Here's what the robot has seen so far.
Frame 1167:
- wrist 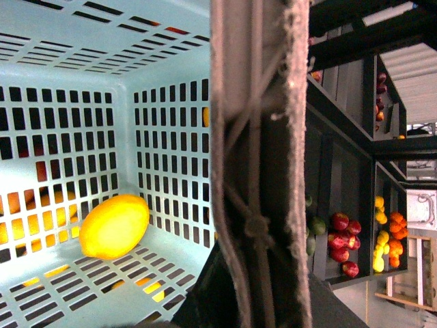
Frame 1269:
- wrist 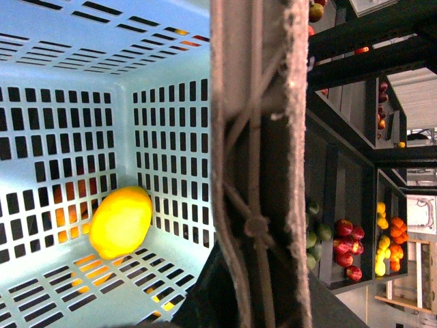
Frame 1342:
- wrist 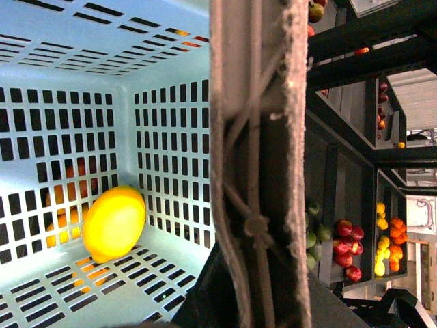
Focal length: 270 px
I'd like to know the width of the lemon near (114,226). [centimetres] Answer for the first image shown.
Around 8.5 cm.
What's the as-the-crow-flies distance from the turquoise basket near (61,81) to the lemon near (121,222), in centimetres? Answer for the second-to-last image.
Around 15.9 cm.
